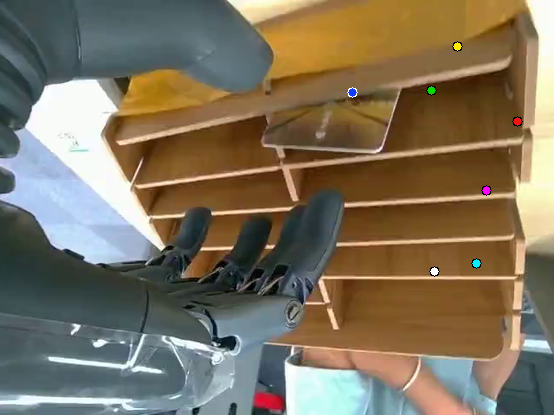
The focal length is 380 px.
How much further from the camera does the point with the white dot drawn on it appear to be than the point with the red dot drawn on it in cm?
6.5cm, approximately.

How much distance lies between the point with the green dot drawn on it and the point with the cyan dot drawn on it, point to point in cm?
Looks like 10.2cm.

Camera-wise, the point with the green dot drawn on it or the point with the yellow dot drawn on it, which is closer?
The point with the yellow dot drawn on it is closer to the camera.

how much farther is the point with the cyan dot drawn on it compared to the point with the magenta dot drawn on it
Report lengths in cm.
Just about 3.7cm.

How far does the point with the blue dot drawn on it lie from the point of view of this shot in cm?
I'd say 16.6cm.

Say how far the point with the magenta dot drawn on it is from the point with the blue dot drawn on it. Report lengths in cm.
7.9cm

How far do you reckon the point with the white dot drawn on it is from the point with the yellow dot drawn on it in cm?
Estimated: 12.5cm.

